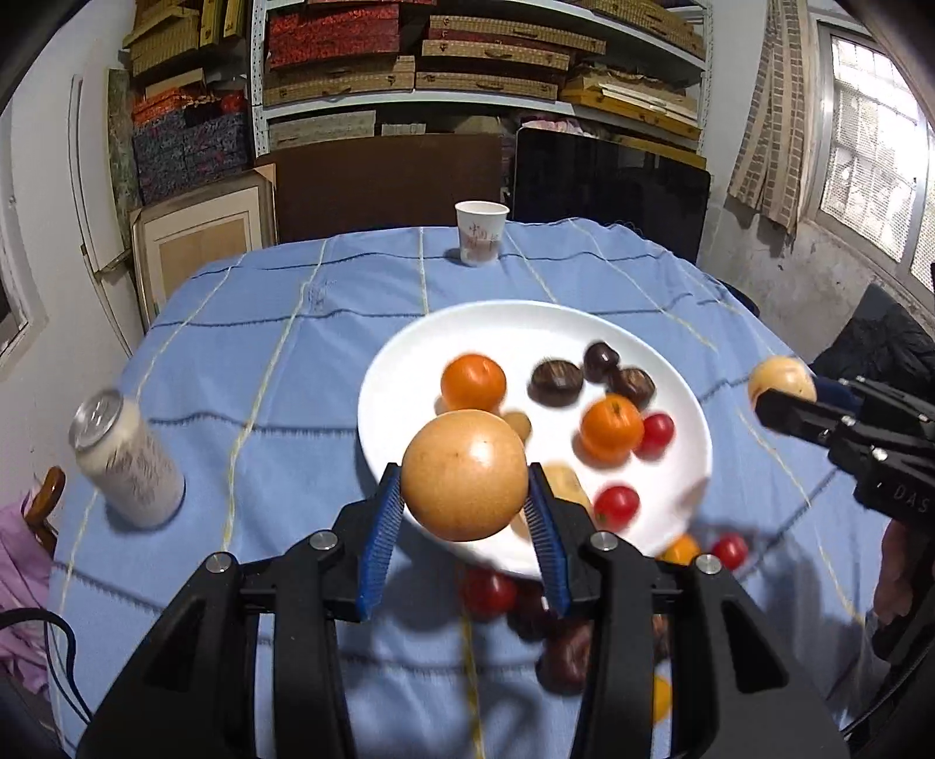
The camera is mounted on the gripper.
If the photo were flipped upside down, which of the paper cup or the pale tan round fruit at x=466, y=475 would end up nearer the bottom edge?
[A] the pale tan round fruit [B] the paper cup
[B]
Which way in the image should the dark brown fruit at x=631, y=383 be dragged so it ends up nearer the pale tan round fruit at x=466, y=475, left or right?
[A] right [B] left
[B]
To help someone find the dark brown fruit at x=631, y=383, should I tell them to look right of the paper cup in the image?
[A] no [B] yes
[B]
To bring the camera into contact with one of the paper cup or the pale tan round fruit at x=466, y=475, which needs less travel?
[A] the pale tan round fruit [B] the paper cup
[A]
